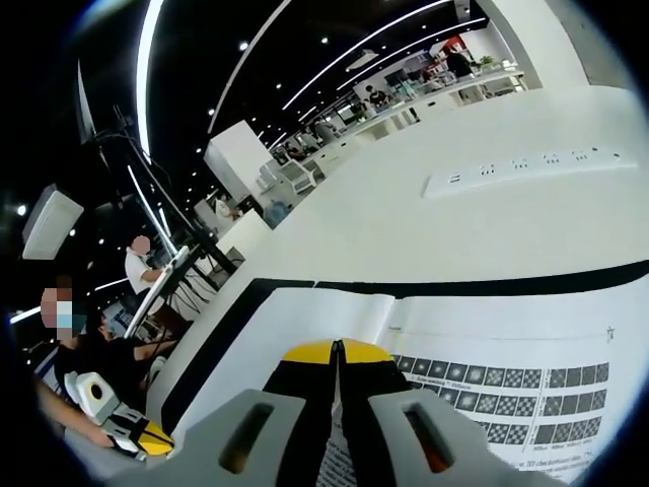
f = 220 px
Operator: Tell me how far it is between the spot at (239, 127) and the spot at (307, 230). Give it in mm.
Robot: 4805 millimetres
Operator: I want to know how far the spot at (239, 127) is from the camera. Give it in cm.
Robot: 385.4 centimetres
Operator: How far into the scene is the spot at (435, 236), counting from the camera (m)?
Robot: 0.165 metres
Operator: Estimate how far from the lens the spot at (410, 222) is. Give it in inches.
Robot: 8.1 inches
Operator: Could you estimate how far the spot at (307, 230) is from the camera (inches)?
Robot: 15.1 inches
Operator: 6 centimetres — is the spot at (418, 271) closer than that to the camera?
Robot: No
